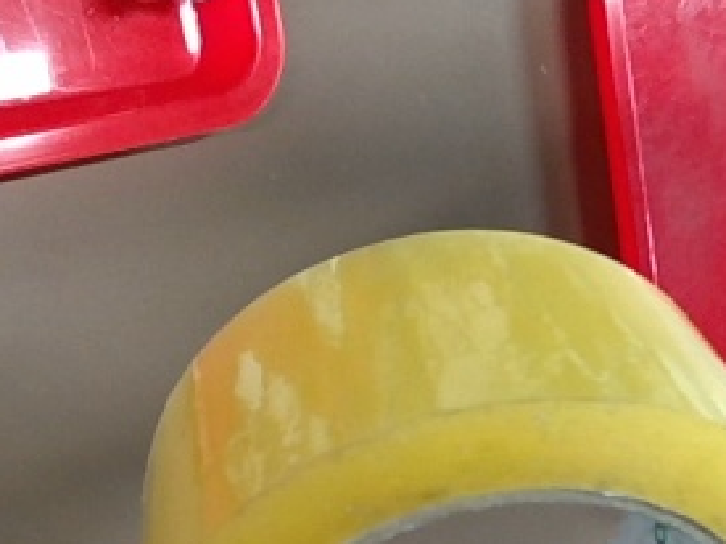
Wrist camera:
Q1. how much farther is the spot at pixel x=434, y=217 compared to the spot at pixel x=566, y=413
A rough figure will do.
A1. ~41 centimetres

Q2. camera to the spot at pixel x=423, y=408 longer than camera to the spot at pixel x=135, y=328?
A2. No

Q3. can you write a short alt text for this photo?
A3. a roll of clear packing tape on a grey surface with red plastic items nearby.

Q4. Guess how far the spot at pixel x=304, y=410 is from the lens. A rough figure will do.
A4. ~14 centimetres

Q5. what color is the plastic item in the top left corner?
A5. bright red

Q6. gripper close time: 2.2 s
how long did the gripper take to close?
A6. 2.2 s

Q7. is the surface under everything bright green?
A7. no, the surface is grey, not green.

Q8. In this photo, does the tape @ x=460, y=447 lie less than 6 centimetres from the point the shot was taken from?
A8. No

